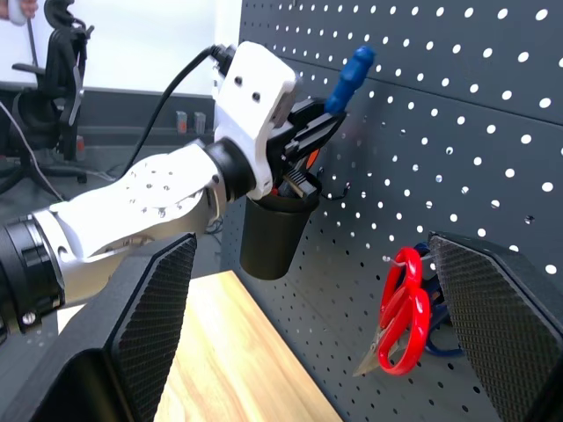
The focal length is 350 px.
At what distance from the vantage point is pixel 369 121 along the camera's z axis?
0.321m

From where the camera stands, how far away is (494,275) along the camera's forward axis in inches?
2.94

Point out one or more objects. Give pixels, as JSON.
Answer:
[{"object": "black cup", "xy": [274, 233]}]

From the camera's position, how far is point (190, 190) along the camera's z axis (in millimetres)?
222

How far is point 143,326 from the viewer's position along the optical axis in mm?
68

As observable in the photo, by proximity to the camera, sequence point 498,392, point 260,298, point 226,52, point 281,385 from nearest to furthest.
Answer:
point 498,392 → point 226,52 → point 281,385 → point 260,298

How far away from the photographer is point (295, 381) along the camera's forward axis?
46.5cm

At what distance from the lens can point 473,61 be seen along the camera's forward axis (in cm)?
23.0

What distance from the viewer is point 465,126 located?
0.790ft

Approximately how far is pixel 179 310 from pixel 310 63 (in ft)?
1.196

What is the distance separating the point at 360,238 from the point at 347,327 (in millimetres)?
123

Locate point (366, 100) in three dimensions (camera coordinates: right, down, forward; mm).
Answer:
(84, -102, 321)

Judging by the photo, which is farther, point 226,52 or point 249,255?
point 249,255

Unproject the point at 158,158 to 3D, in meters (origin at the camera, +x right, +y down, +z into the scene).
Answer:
(-0.078, -0.035, 0.232)

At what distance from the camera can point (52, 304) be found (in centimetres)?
19.3

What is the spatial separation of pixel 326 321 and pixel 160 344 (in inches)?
15.96

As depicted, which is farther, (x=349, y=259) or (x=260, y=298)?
(x=260, y=298)

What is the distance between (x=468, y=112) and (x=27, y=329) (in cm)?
30.5
